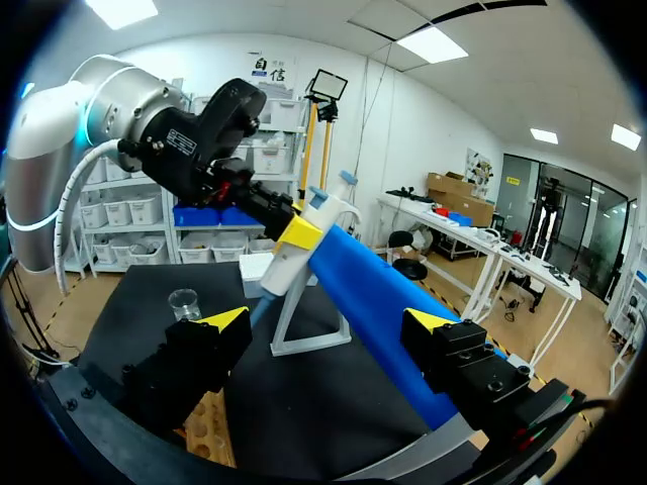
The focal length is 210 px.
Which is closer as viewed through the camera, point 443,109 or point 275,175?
point 275,175

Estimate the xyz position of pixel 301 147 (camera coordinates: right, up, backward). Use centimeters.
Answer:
(-25.7, 87.2, -195.8)

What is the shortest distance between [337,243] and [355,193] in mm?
2479

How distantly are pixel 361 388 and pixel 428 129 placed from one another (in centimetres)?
342.9

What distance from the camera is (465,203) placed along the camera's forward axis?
252.7cm

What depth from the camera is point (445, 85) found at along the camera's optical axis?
2245mm

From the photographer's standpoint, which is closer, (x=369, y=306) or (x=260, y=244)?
(x=369, y=306)

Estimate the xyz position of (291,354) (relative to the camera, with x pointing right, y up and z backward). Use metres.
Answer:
(-0.070, -0.229, -0.364)

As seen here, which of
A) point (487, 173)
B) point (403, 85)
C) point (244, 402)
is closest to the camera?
point (244, 402)

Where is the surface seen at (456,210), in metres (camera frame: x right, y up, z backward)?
(1.846, 0.364, -2.661)

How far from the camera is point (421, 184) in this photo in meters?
3.018

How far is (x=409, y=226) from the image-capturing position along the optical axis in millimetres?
3124

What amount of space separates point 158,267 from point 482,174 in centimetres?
519.1

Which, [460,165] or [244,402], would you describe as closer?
[244,402]

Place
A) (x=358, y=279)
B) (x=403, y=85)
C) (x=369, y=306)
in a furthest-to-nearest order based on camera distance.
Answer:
(x=403, y=85) → (x=358, y=279) → (x=369, y=306)

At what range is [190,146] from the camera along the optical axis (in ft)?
0.421

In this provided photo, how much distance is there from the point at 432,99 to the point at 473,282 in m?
2.790

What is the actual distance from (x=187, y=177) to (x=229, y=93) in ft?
0.239

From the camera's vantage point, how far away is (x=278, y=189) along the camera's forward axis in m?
2.258

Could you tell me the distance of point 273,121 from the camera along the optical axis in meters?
1.544

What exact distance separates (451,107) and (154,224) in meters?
4.455

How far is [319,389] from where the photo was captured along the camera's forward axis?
294 millimetres

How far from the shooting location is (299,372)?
32.5 centimetres
